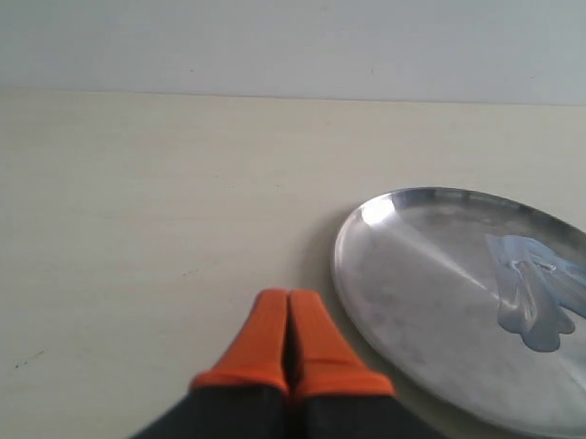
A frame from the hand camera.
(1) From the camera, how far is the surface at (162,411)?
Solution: 27.3 centimetres.
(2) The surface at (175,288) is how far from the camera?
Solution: 34.8 centimetres.
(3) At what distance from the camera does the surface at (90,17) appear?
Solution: 54.7 centimetres.
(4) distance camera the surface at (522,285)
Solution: 39.0 centimetres.
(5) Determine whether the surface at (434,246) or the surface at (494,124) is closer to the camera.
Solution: The surface at (434,246).
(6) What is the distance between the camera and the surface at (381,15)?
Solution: 59.7 centimetres.
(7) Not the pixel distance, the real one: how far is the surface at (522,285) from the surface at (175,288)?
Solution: 27.5 centimetres.
